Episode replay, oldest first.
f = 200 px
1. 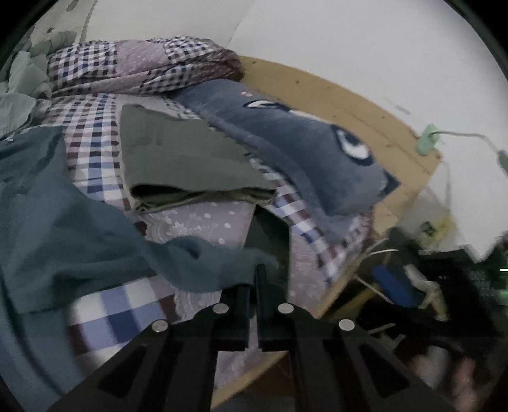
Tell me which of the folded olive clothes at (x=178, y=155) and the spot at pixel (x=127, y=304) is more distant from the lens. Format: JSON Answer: {"estimate": "folded olive clothes at (x=178, y=155)"}
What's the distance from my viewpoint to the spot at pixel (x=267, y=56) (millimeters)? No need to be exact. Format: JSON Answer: {"estimate_mm": 826}
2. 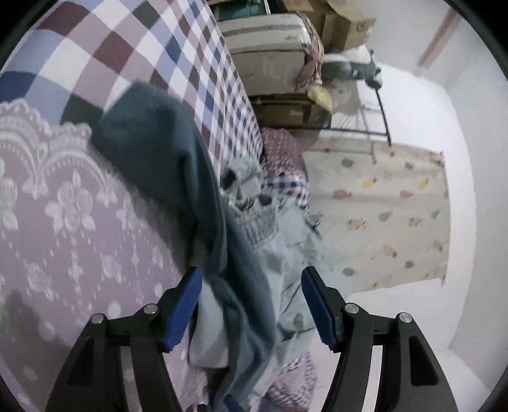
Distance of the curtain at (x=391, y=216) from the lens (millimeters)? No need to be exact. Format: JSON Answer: {"estimate_mm": 1219}
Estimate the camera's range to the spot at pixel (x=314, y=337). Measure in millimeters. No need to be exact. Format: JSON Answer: {"estimate_mm": 1305}
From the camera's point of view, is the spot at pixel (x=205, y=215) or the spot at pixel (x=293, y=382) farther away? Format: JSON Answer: {"estimate": "spot at pixel (x=293, y=382)"}
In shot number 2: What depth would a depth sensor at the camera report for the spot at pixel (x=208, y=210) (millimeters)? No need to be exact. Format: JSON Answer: {"estimate_mm": 122}
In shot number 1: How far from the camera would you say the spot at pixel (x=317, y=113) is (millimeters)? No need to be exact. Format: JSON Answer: {"estimate_mm": 686}
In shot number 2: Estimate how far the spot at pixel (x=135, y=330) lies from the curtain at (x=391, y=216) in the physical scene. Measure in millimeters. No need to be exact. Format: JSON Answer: {"estimate_mm": 1618}
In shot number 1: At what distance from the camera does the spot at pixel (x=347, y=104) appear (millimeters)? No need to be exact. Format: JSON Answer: {"estimate_mm": 599}
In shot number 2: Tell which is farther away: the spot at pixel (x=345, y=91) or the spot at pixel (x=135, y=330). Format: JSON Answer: {"estimate": "spot at pixel (x=345, y=91)"}
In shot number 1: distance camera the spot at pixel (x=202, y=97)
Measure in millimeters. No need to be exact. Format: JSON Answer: {"estimate_mm": 740}
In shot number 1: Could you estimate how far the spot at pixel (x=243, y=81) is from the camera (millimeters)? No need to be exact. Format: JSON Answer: {"estimate_mm": 921}
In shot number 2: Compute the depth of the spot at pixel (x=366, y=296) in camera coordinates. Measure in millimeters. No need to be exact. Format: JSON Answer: {"estimate_mm": 1253}
